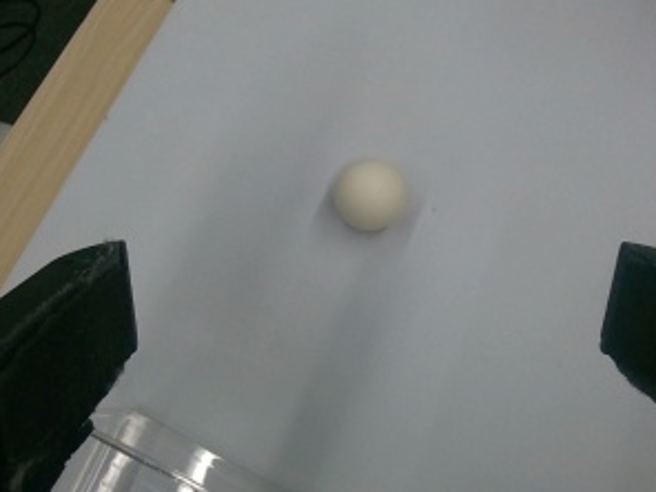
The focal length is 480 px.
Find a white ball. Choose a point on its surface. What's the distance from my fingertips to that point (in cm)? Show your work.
Where the fingertips would meet: at (366, 258), depth: about 11.4 cm
White ball: at (369, 191), depth: about 25.6 cm
Ahead = object depth - fingertip depth = 25.6 - 11.4 = 14.2 cm
Right of the fingertips: about 1.3 cm
Down from the fingertips: about -2.6 cm
Total distance = sqrt(ahead^2 + right^2 + down^2) = sqrt(14.2^2 + 1.3^2 + (-2.6)^2) = 14.5 cm
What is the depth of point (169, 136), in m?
0.337
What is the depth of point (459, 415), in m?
0.246
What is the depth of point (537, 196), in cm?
27.8
